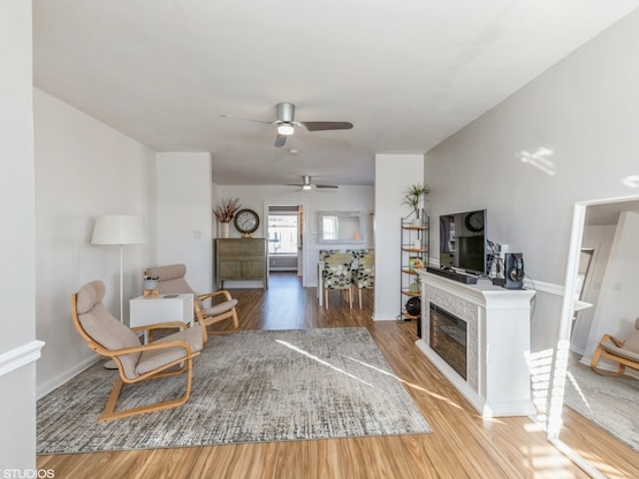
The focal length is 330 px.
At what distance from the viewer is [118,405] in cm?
256

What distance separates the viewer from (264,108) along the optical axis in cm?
308

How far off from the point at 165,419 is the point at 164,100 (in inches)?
102

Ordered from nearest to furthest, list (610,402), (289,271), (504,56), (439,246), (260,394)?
1. (610,402)
2. (504,56)
3. (260,394)
4. (439,246)
5. (289,271)

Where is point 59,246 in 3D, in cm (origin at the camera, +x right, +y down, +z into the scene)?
(-234, 7, 299)

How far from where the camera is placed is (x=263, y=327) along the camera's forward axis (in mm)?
4651

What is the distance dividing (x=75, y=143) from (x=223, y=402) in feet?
9.07

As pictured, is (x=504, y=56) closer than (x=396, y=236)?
Yes

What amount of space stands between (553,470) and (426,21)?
8.70ft

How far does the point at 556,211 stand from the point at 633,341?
3.17 feet

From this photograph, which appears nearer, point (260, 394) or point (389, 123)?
point (260, 394)

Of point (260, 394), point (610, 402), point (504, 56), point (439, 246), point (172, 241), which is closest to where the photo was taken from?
point (610, 402)

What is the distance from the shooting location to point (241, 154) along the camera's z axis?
16.2 feet

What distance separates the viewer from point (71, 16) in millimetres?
1805

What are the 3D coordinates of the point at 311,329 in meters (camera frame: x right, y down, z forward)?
(-0.11, 1.25, 4.49)

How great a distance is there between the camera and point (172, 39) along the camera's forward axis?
78.8 inches

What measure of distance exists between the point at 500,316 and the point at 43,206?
377cm

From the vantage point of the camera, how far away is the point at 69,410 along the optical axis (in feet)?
8.22

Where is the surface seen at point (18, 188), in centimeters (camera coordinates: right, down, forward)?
(-121, -21, 134)

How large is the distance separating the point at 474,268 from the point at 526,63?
5.30ft

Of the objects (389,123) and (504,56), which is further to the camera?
(389,123)

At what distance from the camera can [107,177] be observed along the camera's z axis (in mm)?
3678

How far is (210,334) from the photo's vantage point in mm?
4281
